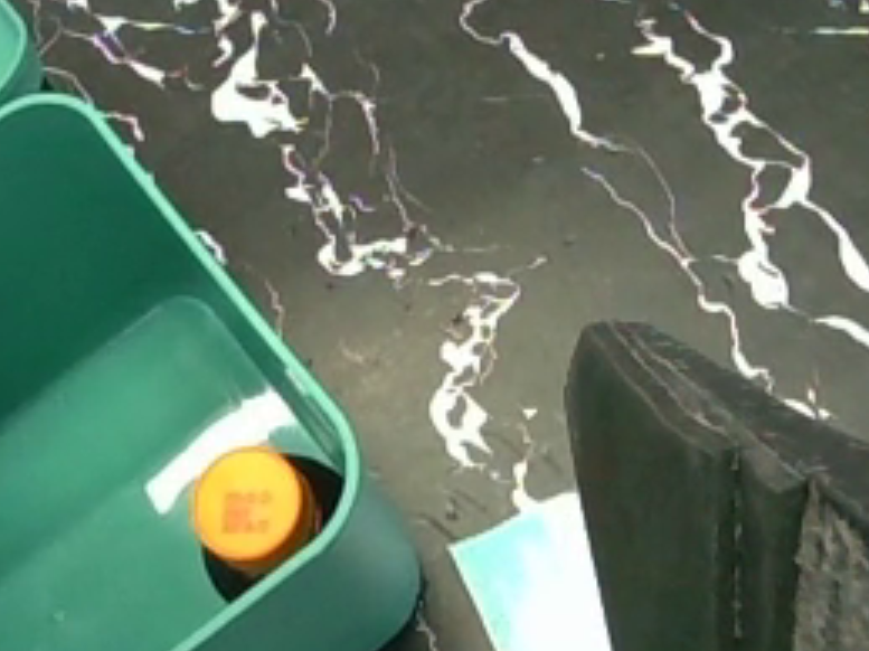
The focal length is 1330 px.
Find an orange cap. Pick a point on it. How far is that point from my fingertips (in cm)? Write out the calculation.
Where the fingertips would meet: pixel (198, 346), depth ≈ 14.9 cm
Orange cap: pixel (256, 518), depth ≈ 32.0 cm
Ahead = object depth - fingertip depth = 32.0 - 14.9 = 17.1 cm
Right of the fingertips ≈ 0.5 cm
Down from the fingertips ≈ 6.1 cm
Straight-line distance = √(ahead² + right² + down²) = √(17.1² + 0.5² + 6.1²) = 18.2 cm
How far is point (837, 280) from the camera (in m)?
0.412
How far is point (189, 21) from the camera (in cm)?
52.8
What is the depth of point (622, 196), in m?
0.444
